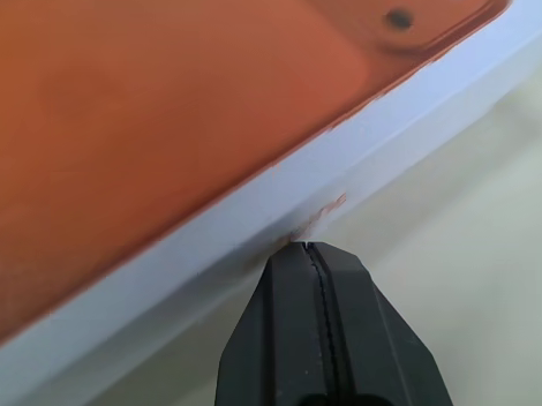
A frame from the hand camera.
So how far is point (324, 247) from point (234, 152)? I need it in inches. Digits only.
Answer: 1
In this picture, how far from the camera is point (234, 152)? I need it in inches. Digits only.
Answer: 3
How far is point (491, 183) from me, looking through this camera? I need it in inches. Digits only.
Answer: 6
